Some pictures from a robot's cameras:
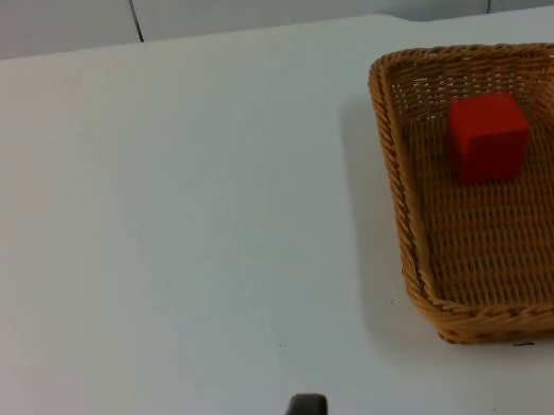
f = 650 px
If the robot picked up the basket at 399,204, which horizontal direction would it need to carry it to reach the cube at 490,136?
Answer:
right
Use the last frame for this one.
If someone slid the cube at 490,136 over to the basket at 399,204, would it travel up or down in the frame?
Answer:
down
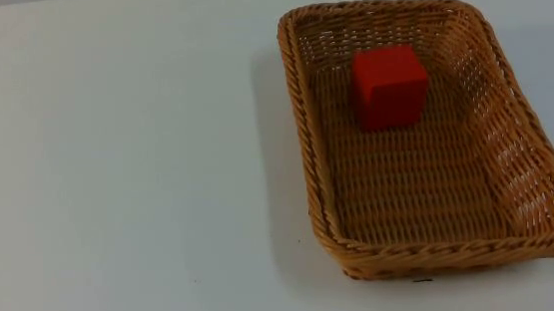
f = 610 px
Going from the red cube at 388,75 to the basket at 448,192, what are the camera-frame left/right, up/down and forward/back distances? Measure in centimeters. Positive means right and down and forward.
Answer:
+4.4, +9.6, -1.3
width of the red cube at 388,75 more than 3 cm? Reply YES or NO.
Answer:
YES
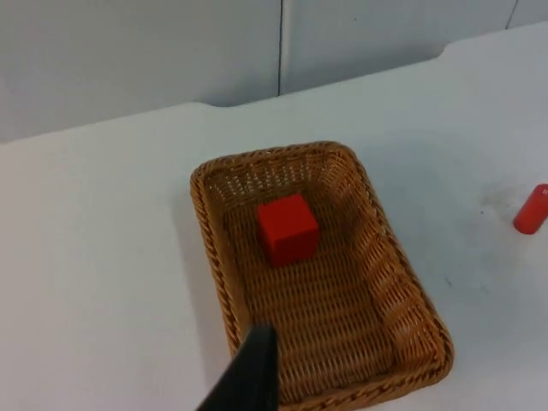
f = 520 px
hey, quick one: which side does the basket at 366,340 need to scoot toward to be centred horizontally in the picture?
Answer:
left
